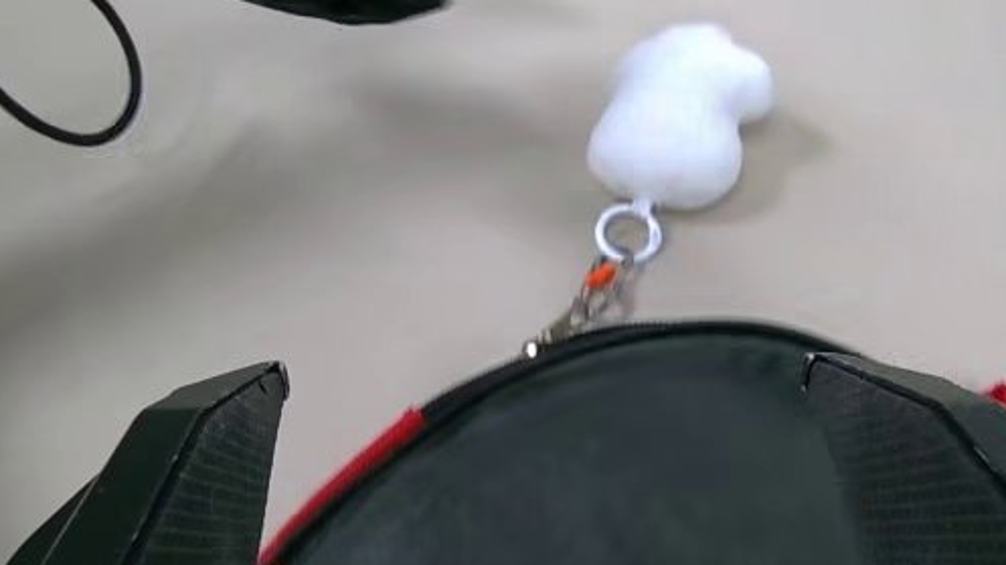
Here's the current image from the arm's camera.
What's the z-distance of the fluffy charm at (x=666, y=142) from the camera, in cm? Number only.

26.9

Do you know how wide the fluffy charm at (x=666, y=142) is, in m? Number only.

0.050

